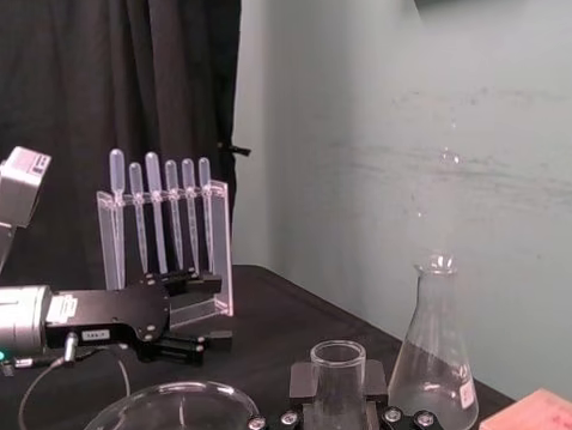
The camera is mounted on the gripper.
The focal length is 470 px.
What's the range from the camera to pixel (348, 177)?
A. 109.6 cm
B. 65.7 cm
A
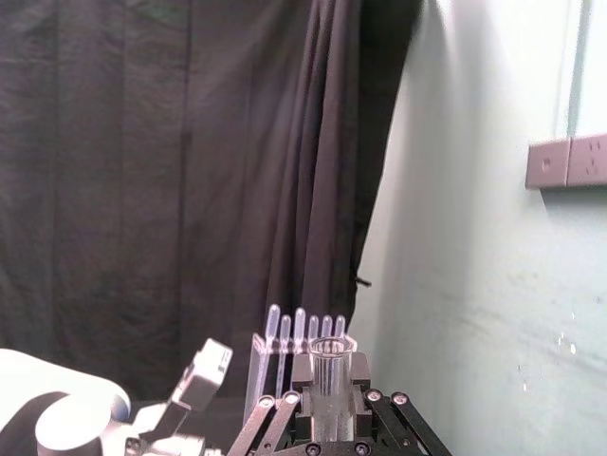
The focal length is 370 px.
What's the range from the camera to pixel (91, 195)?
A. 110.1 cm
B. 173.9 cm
A
